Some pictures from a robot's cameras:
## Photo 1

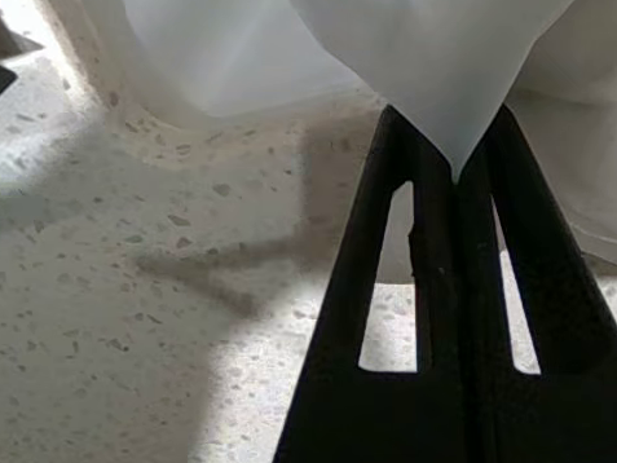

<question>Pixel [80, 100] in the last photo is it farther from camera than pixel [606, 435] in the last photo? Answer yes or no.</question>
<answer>yes</answer>
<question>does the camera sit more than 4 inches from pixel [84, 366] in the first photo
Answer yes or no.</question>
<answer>yes</answer>
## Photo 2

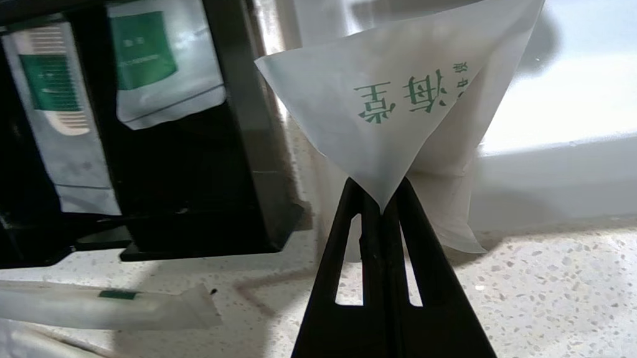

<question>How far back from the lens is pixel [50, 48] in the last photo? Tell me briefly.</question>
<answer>Somewhere near 8.5 inches.</answer>
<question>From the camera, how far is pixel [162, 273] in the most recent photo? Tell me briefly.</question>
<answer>10.9 inches from the camera.</answer>
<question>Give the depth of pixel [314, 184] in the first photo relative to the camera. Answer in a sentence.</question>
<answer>Its depth is about 7.9 inches.</answer>
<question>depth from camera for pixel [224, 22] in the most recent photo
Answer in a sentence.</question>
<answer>It's about 6.8 inches away.</answer>
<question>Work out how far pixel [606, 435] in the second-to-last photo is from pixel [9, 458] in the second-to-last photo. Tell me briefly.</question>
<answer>Approximately 10.0 inches.</answer>
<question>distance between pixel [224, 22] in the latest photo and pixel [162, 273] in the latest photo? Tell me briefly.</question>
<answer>Around 7.0 inches.</answer>
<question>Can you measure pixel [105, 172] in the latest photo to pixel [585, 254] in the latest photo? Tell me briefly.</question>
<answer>roughly 10.7 inches</answer>
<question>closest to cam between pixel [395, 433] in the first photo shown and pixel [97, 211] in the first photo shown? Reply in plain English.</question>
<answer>Pixel [395, 433] in the first photo shown, by the look of it.</answer>
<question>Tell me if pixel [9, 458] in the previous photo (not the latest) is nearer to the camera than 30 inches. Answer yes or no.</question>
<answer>yes</answer>
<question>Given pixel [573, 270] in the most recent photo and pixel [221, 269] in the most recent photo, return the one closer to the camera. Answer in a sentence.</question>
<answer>Pixel [573, 270] in the most recent photo is closer.</answer>
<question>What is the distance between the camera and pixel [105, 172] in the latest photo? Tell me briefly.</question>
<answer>9.4 inches.</answer>
